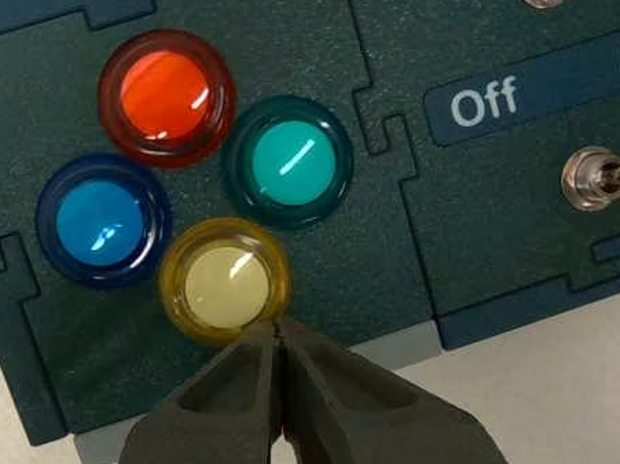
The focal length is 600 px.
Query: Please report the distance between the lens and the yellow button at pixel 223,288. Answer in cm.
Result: 14.2
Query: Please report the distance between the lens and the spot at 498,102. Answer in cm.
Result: 15.9
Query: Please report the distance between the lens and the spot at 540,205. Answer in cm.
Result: 16.4
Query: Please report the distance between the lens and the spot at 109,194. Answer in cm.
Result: 13.4
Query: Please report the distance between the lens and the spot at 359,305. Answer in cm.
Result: 15.7
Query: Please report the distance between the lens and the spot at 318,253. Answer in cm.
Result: 15.3
